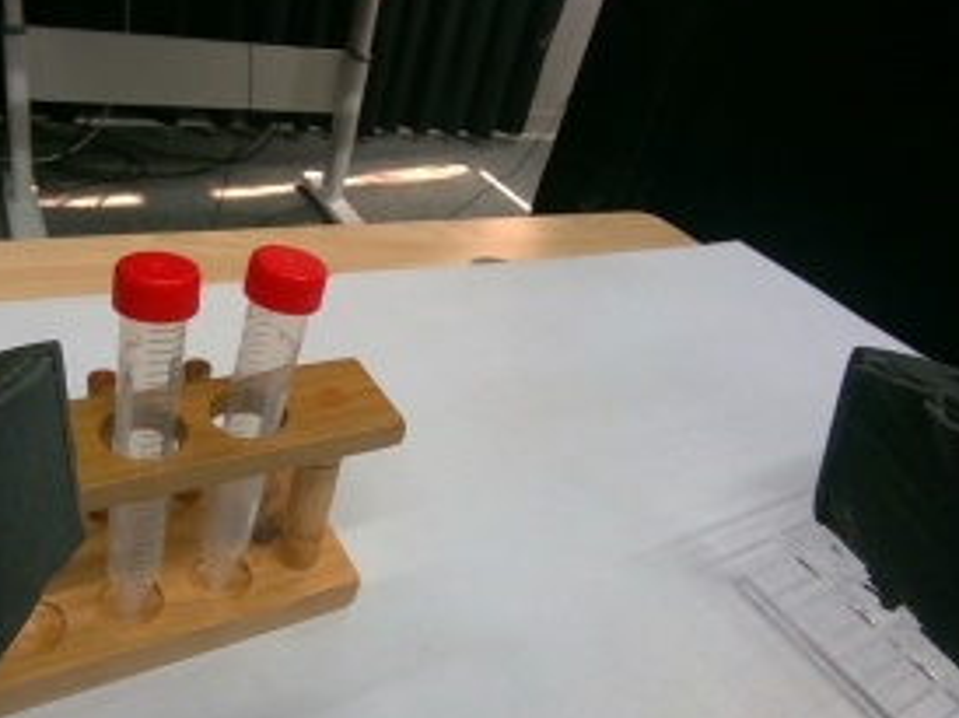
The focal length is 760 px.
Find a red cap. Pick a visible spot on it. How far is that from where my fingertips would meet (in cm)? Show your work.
Where the fingertips would meet: pixel (439, 394), depth: about 11.4 cm
Red cap: pixel (155, 278), depth: about 18.1 cm
Ahead = object depth - fingertip depth = 18.1 - 11.4 = 6.7 cm
Right of the fingertips: about -6.2 cm
Down from the fingertips: about -2.3 cm
Total distance = sqrt(ahead^2 + right^2 + down^2) = sqrt(6.7^2 + (-6.2)^2 + (-2.3)^2) = 9.4 cm
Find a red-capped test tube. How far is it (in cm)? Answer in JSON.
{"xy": [285, 271], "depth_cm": 19.5}
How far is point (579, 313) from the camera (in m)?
0.492
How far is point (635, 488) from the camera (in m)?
0.360
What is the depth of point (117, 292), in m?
0.184
